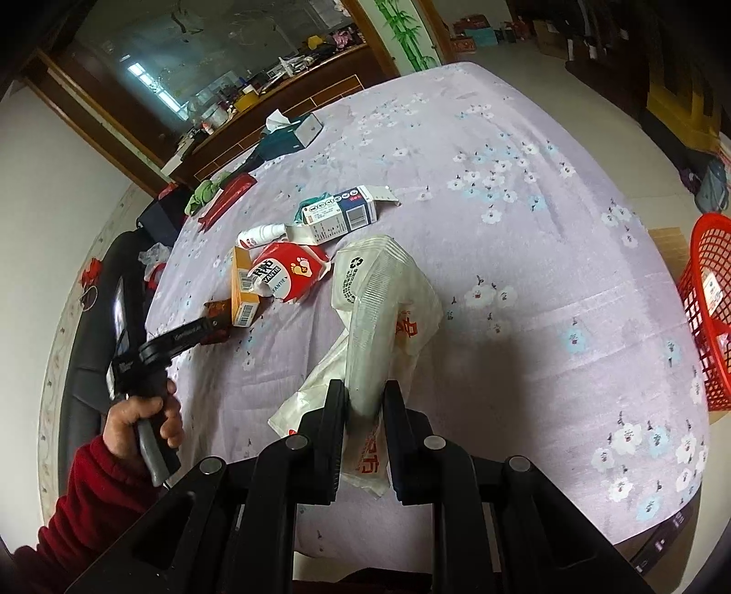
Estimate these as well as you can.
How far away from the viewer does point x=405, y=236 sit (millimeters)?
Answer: The camera is 285 mm from point x=405, y=236.
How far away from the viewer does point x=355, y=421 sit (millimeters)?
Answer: Approximately 111 mm.
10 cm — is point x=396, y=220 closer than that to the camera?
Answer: No
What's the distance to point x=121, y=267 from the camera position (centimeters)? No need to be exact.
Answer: Estimated at 106 cm.
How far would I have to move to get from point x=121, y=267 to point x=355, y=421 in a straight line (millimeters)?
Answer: About 1594 mm apart.
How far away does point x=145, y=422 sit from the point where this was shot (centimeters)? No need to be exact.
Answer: Somewhere near 20 cm.
